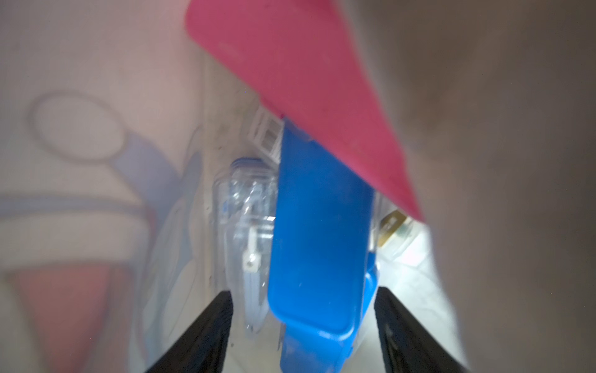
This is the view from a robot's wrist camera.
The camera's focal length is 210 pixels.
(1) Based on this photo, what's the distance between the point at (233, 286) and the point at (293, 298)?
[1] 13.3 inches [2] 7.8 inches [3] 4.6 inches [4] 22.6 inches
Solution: 3
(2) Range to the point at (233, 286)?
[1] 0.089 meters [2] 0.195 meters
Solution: 2
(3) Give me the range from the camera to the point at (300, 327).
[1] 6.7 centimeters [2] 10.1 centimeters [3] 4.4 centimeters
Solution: 2
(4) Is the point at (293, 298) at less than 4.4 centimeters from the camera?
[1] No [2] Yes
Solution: 1
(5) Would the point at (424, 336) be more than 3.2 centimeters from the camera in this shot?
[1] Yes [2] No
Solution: 1
